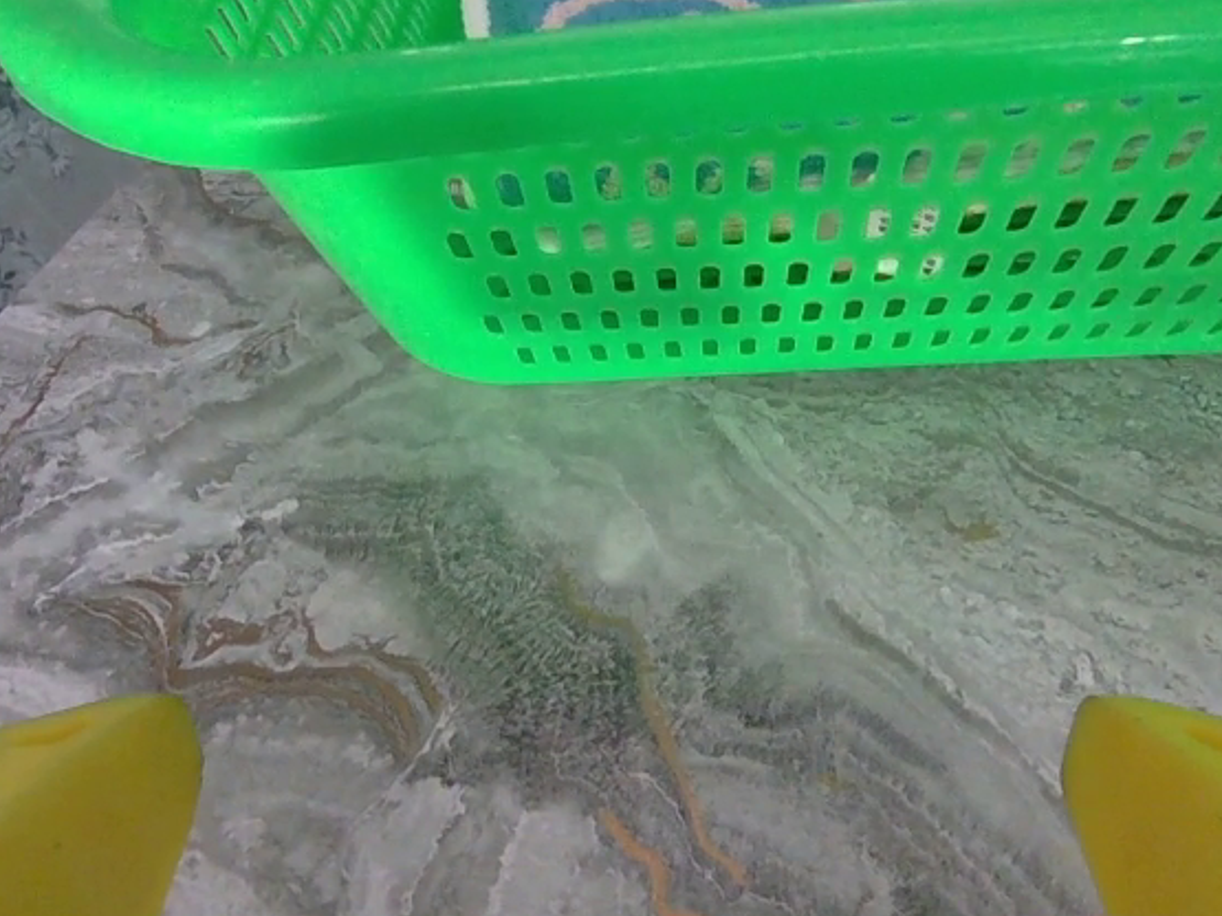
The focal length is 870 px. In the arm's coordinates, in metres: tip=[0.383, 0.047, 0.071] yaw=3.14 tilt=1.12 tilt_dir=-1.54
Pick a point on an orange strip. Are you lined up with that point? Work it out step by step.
Orange strip: at (666, 910)
Where the gripper would land if it went straight down: (654, 859)
Gap right in the image: about 0.001 m
Gap up in the image: about -0.008 m
Image right, in the arm's axes = (cos(yaw), sin(yaw)) = (cos(3.14), sin(3.14)) = (-1.000, 0.002)
Image up, in the arm's axes = (-sin(yaw), cos(yaw)) = (-0.002, -1.000)
Move = gap right * image right + gap up * image up = 0.001 * (-1.000, 0.002) + (-0.008) * (-0.002, -1.000) = (-0.001, 0.008) m
New position = tip + move = (0.383, 0.047) + (-0.001, 0.008) = (0.382, 0.055) m
Length of the move = sqrt((-0.001)^2 + 0.008^2) = 0.008 m
Lined up (within 0.02 m)? 0.008 < 0.02, so yes
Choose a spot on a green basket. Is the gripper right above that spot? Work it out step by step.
Green basket: at (1033, 172)
Where the gripper would land if it went straight down: (654, 859)
Gap right in the image: about 0.059 m
Gap up in the image: about 0.074 m
Image right, in the arm's axes = (cos(yaw), sin(yaw)) = (cos(3.14), sin(3.14)) = (-1.000, 0.002)
Image up, in the arm's axes = (-sin(yaw), cos(yaw)) = (-0.002, -1.000)
Move = gap right * image right + gap up * image up = 0.059 * (-1.000, 0.002) + 0.074 * (-0.002, -1.000) = (-0.059, -0.074) m
New position = tip + move = (0.383, 0.047) + (-0.059, -0.074) = (0.324, -0.027) m
Length of the move = sqrt((-0.059)^2 + (-0.074)^2) = 0.095 m
Lined up (within 0.02 m)? 0.095 >= 0.02, so no
